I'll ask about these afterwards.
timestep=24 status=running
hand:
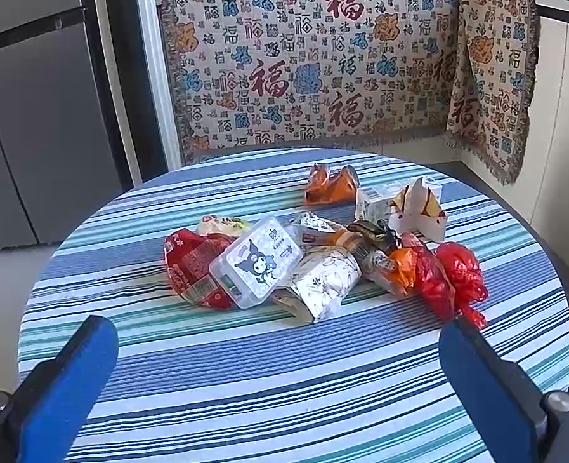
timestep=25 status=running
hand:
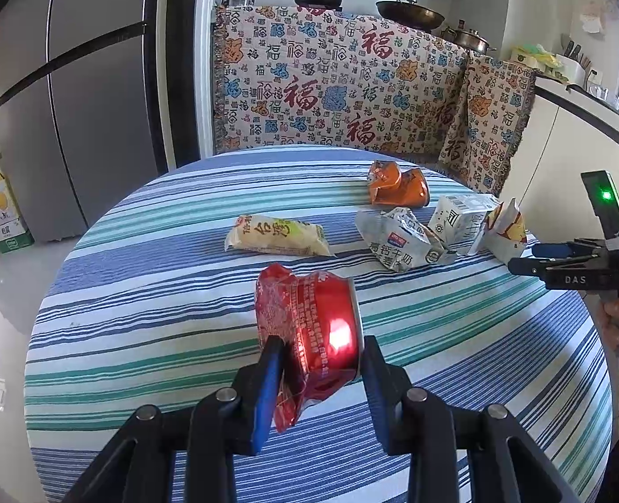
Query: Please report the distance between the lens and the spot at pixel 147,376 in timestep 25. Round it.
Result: 15 centimeters
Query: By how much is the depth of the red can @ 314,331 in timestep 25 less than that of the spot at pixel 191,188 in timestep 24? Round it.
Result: 51 centimeters
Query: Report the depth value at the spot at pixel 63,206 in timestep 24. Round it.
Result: 116 centimeters
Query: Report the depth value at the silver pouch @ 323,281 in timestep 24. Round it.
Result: 38 centimeters
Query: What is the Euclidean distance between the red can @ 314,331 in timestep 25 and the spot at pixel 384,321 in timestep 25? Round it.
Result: 12 centimeters
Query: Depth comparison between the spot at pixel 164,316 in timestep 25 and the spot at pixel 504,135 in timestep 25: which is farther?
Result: the spot at pixel 504,135 in timestep 25
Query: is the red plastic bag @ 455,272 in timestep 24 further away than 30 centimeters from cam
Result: yes
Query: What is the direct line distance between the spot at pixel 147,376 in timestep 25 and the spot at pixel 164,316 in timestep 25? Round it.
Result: 5 centimeters
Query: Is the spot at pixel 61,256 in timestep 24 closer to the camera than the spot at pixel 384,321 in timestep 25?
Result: no
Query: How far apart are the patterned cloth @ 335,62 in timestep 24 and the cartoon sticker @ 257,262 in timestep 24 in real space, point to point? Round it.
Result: 92 centimeters
